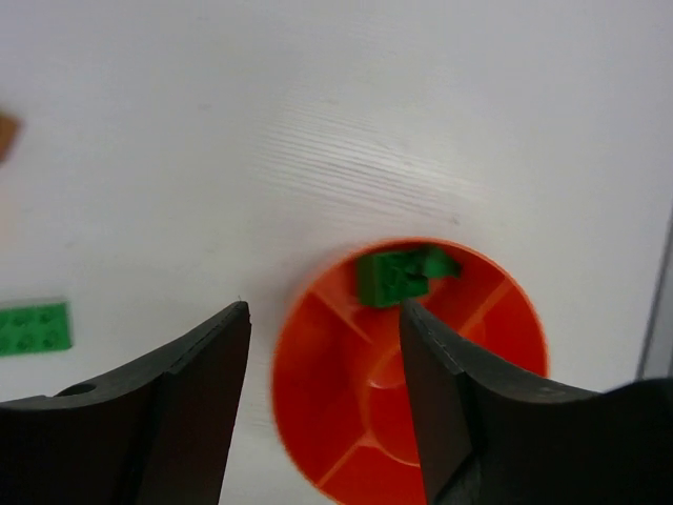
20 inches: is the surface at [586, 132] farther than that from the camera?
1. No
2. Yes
1
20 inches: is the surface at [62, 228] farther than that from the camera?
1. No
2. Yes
1
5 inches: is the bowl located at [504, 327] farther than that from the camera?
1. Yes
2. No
1
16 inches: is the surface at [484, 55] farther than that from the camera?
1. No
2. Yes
1
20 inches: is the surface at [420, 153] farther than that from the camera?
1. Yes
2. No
2
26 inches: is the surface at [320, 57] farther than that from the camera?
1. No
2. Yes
1
